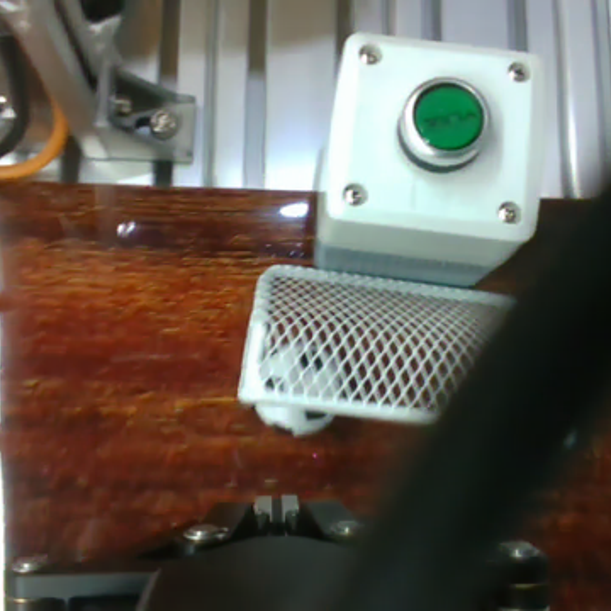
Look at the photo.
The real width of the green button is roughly 2.3 cm.
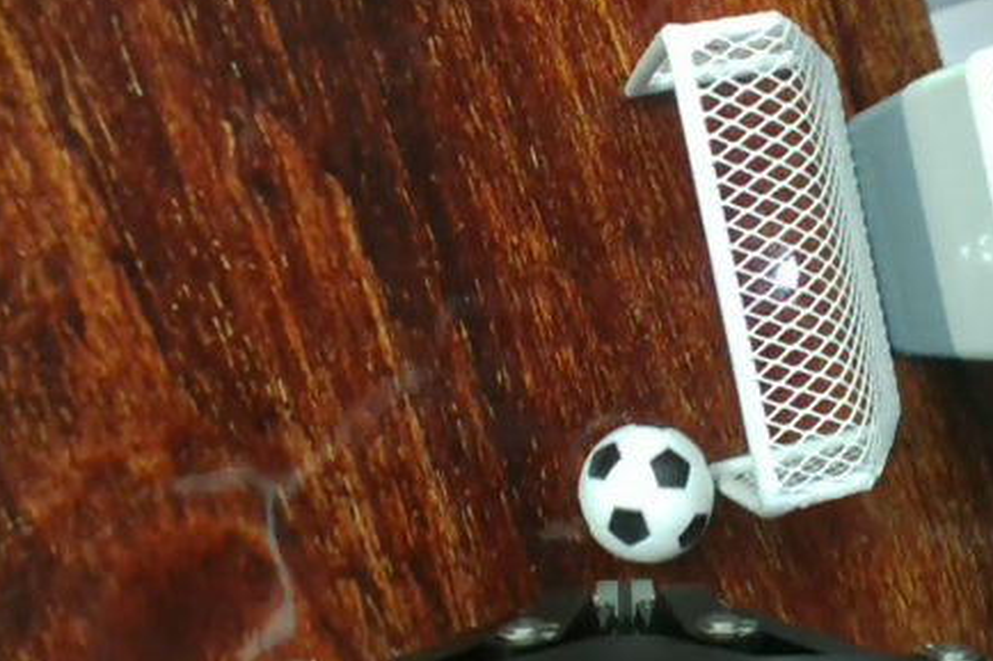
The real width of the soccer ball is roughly 3.4 cm.
